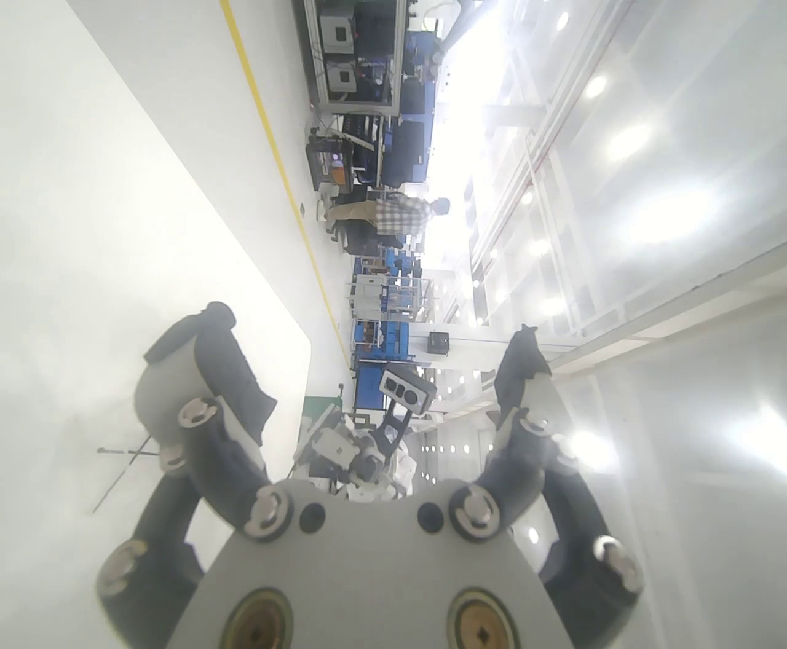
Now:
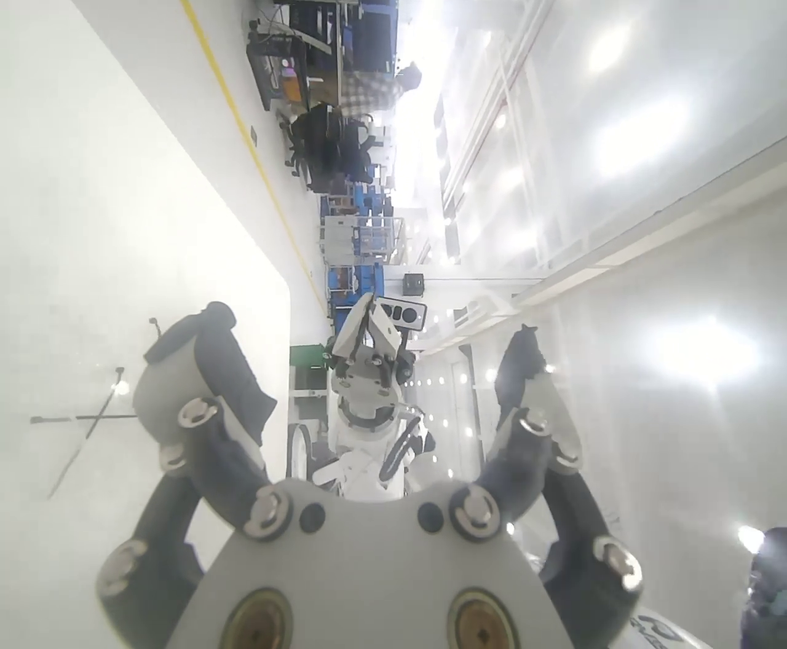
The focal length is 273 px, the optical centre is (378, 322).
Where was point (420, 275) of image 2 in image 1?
[446, 334]
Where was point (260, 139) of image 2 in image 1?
[307, 212]
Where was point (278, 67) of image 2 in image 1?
[329, 160]
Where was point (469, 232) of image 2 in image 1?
[497, 295]
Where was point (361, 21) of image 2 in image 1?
[400, 127]
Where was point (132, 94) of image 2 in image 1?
[213, 212]
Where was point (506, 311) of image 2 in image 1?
hidden
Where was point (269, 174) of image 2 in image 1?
[313, 239]
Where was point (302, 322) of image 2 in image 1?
[321, 373]
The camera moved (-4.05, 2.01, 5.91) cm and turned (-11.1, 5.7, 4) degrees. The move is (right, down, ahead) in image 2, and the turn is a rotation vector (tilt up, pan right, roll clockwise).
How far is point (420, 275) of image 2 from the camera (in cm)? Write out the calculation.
Same point in image 1: (446, 334)
Lens distortion: small
Corrected for the turn = (446, 334) rotated by (11.1, -5.7, -4) degrees = (417, 277)
Shift in x = 417 - 420 = -3 px, too small to triangulate
Depth: about 519.9 cm
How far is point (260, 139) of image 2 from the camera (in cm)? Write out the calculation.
Same point in image 1: (307, 212)
Lens distortion: small
Corrected for the turn = (307, 212) rotated by (11.1, -5.7, -4) degrees = (257, 146)
Shift in y = 146 - 139 = 7 px, too small to triangulate
Depth: about 251.2 cm
